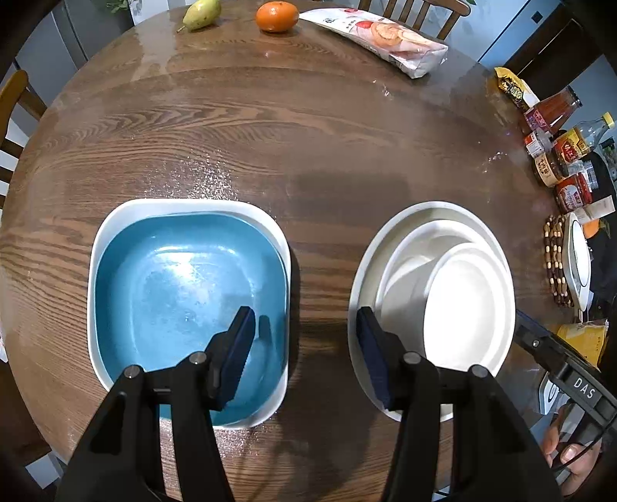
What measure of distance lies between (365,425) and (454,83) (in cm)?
49.1

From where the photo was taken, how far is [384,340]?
0.279 feet

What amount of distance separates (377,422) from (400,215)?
0.161 metres

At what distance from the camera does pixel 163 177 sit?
16.4cm

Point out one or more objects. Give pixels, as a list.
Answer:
- white square dish (100, 239)
- snack bag (385, 37)
- bead mat (555, 263)

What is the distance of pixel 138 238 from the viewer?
0.126 meters

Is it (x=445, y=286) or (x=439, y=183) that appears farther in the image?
(x=439, y=183)

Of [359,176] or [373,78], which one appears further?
[373,78]

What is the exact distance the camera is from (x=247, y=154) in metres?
0.179

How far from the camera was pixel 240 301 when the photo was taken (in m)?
0.144

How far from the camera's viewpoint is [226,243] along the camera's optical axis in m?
0.145

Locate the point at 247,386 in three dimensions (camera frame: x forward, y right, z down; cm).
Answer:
(13.0, -4.0, 8.5)

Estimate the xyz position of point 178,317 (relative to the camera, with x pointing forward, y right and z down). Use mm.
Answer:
(135, -87, 42)

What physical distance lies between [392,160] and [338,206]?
7.7cm

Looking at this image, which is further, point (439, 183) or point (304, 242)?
point (439, 183)

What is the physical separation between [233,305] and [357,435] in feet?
0.471

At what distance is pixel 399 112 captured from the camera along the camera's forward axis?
220 mm

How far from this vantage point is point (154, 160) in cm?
16.5
